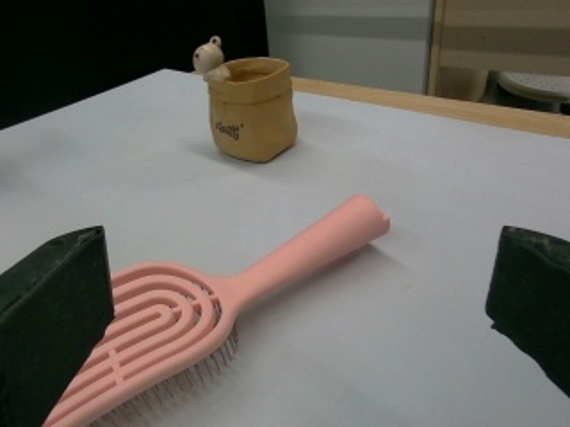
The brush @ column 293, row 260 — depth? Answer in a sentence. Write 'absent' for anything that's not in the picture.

The brush @ column 293, row 260 lies at roughly 21.1 cm from the camera.

